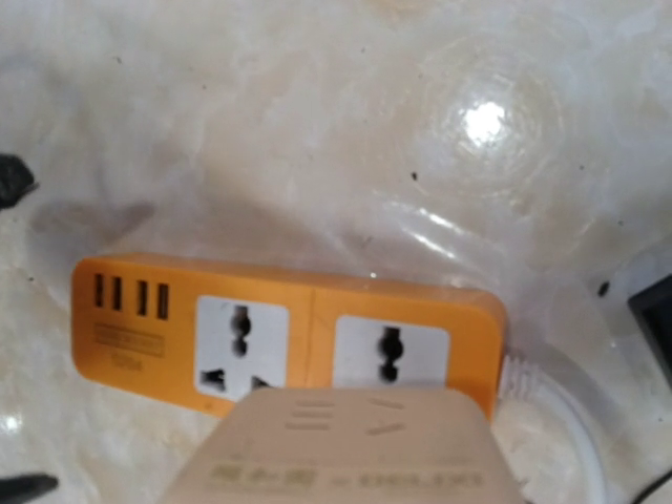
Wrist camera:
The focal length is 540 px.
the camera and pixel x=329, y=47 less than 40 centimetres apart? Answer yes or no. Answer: yes
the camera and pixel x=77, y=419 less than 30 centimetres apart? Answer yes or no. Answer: yes
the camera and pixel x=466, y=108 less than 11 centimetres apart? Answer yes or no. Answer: no
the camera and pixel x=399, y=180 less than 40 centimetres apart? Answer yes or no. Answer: yes
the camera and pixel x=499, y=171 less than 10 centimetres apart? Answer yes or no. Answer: no
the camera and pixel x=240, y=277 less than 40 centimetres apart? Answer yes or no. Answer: yes
